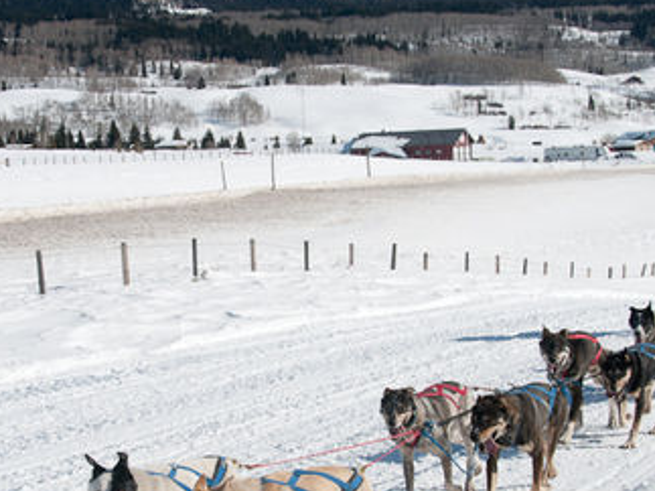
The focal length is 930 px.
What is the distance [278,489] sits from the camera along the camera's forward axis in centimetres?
483

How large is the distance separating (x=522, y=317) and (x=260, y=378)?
6.92m

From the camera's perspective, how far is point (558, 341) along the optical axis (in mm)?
8088

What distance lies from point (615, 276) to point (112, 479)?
28795 millimetres

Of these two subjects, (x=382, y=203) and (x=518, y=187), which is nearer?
(x=382, y=203)

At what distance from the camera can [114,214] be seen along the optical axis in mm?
48403

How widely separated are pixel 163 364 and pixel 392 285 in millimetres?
9071

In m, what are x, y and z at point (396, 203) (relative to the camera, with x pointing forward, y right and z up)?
(56.01, 4.13, 2.47)

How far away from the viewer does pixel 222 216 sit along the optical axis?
48.4 metres

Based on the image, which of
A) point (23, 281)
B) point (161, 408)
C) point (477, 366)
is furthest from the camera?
point (23, 281)

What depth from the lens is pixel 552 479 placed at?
7553mm

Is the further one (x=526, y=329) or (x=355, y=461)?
(x=526, y=329)

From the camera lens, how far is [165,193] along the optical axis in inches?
2219

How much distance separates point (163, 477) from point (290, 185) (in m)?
60.5

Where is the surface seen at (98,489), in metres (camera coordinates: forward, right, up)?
(4.74, -1.18, -1.26)

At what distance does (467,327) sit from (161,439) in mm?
7745

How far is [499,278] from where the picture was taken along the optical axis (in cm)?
2418

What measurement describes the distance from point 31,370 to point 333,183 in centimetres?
5544

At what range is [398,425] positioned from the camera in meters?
6.37

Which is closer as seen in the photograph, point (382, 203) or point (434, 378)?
point (434, 378)

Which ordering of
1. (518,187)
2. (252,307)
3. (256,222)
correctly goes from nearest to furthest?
(252,307), (256,222), (518,187)

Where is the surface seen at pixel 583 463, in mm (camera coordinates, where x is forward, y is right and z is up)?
(8033, 2231, -1904)

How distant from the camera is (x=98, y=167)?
234 ft
